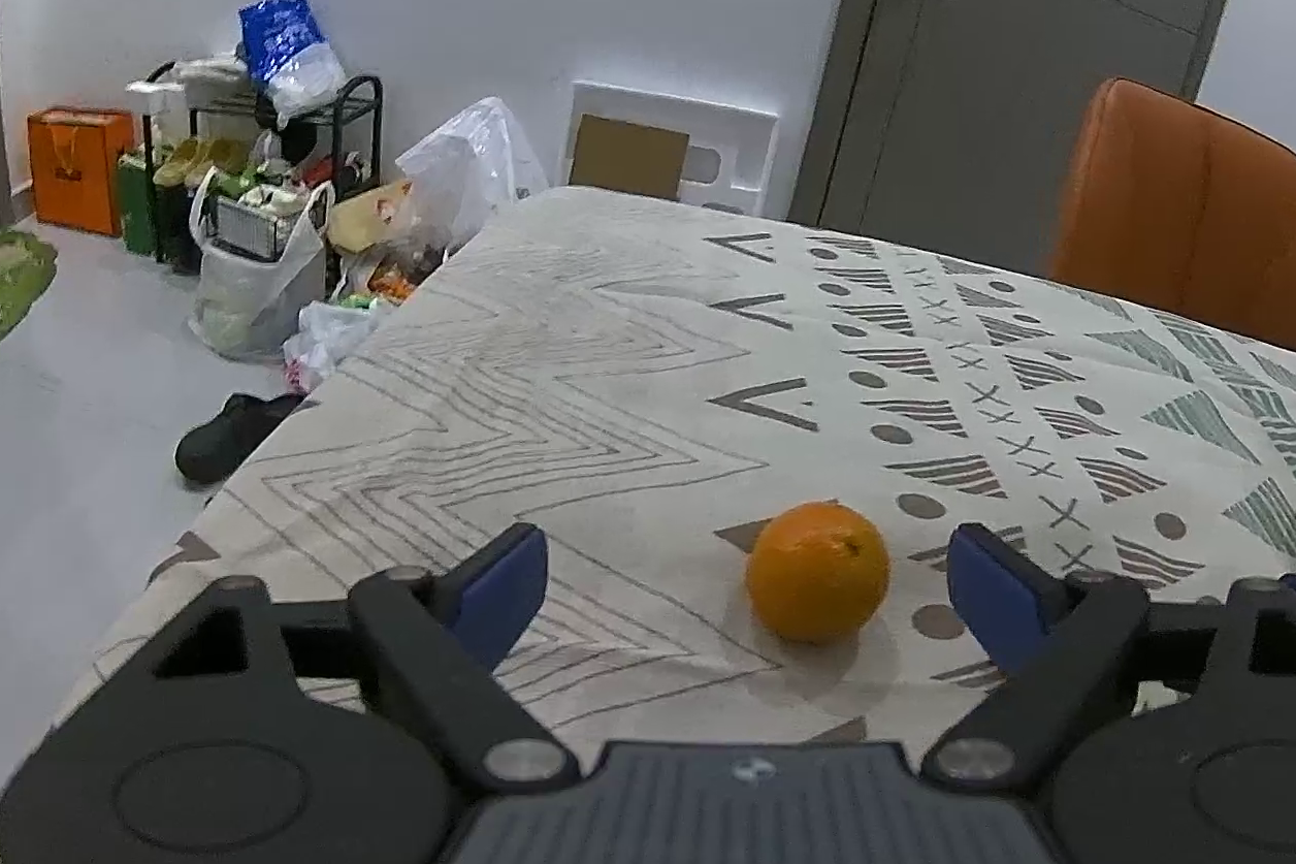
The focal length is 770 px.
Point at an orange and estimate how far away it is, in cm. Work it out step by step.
Location: (818, 569)
Opposite edges: (750, 596), (886, 549)
Apparent span = √((886 − 750)² + (596 − 549)²) = 144 px
Actual span ≈ 4.1 cm
Distance from the camera = focal length × actual span ÷ apparent span = 770 × 4.1 ÷ 144 = 21.9 cm
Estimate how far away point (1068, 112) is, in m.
1.61
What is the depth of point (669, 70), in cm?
158.9
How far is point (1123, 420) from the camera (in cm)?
36.9
